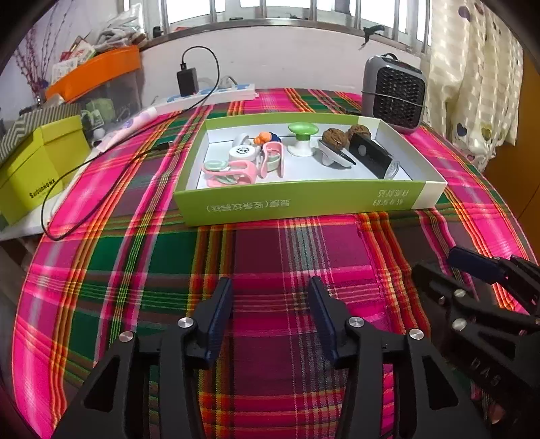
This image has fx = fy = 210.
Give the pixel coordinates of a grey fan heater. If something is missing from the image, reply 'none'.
(395,91)
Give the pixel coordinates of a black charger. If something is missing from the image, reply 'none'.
(187,81)
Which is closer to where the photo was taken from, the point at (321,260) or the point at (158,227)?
point at (321,260)
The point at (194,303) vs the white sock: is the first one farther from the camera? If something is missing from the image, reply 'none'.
none
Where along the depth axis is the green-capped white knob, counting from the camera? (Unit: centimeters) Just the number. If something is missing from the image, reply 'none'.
19.8
